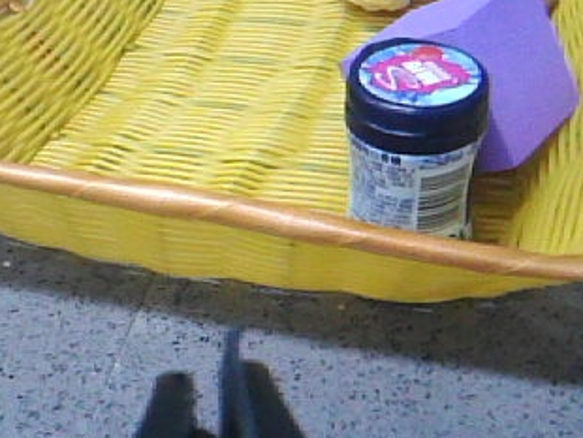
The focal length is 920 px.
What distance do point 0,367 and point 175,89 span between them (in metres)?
0.189

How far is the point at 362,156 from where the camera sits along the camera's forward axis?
0.325 meters

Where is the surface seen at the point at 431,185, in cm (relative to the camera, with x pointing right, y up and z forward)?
(4.8, 1.2, 32.4)

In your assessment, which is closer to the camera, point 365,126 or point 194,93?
point 365,126

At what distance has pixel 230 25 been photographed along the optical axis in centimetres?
52.2

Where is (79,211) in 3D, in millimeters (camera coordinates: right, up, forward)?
(-74, 3, 317)

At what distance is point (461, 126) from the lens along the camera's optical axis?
1.022ft

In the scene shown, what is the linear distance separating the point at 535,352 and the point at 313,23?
0.251 meters

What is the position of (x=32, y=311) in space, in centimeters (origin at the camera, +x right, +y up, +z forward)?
(-10.0, -3.6, 35.1)

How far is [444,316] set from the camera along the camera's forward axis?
0.353 m

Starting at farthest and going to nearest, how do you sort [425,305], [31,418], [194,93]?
[194,93] > [425,305] > [31,418]

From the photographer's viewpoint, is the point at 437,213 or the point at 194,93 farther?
the point at 194,93

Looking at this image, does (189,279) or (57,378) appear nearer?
(57,378)

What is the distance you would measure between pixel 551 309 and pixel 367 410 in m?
0.087

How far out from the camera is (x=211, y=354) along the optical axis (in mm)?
335

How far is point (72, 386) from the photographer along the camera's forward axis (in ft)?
1.058

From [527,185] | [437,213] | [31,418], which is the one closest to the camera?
[31,418]

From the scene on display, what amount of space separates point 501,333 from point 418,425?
2.14 inches

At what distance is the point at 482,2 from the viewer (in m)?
0.364

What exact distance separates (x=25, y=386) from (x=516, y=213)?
20.2cm

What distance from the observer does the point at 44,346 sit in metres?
0.337

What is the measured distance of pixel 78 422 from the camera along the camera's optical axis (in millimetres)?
310

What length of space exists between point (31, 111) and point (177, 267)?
0.430 ft
